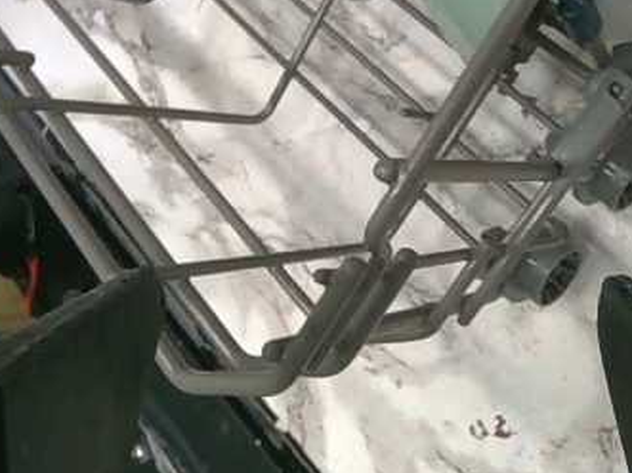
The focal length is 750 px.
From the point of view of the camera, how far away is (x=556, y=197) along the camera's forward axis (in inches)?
8.31

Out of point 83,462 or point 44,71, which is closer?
point 83,462

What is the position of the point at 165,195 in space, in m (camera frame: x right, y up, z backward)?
(-0.088, 0.025, -0.457)

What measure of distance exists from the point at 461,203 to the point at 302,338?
0.16 m

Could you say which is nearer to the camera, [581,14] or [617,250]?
[581,14]

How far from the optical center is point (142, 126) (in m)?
0.47

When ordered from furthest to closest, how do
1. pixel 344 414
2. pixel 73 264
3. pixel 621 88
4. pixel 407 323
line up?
1. pixel 73 264
2. pixel 344 414
3. pixel 407 323
4. pixel 621 88

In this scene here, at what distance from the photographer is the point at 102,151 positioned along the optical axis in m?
0.50

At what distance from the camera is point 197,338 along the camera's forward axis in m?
0.44

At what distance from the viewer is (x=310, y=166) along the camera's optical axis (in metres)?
0.38

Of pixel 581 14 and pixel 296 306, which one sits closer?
pixel 581 14

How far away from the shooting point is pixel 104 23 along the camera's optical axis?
491mm

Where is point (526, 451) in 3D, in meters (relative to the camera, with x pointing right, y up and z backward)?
(0.087, -0.089, -0.307)

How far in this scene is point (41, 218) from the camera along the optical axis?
0.53 meters

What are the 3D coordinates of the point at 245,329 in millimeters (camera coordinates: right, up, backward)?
(-37, -50, -416)

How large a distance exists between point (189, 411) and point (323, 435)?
0.333ft

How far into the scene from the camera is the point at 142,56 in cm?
46.6

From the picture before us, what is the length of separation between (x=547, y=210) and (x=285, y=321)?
0.671 ft

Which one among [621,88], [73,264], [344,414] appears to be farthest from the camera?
[73,264]

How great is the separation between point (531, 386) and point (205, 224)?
21.1 cm

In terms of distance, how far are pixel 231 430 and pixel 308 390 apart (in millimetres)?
64

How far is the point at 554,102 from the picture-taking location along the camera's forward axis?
0.949 feet

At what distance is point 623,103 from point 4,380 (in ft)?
0.53
